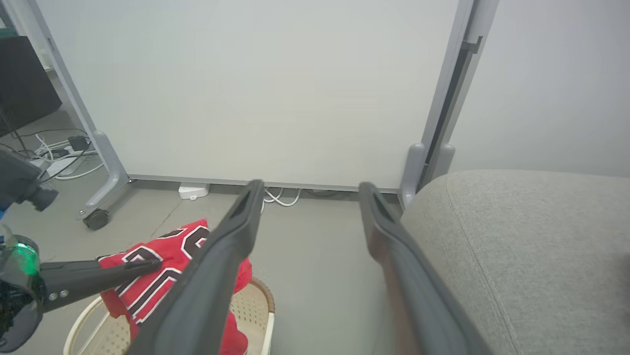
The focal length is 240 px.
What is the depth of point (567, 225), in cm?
25.0
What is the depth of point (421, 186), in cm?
72.7
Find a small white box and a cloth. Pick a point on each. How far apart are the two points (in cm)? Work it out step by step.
Small white box: at (193, 190), depth: about 82.4 cm
Cloth: at (132, 301), depth: about 19.2 cm
Offset across the image: about 26.7 cm
Depth offset = 82.4 - 19.2 = 63.2 cm
Distance = sqrt(offset across the image^2 + depth offset^2) = sqrt(26.7^2 + 63.2^2) = 68.6 cm
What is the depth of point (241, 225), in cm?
7.9
